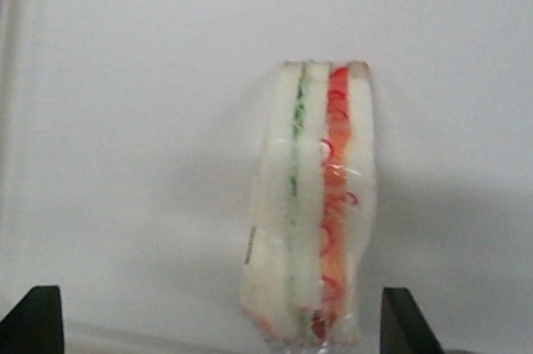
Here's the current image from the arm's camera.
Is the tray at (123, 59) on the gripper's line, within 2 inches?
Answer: no
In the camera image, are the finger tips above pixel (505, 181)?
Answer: no
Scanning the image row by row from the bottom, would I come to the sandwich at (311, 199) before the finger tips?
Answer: no
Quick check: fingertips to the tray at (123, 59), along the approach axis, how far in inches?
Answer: roughly 6.1 inches
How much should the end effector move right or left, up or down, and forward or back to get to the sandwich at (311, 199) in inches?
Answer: right: 1.3 inches, then up: 0.2 inches, then forward: 3.2 inches
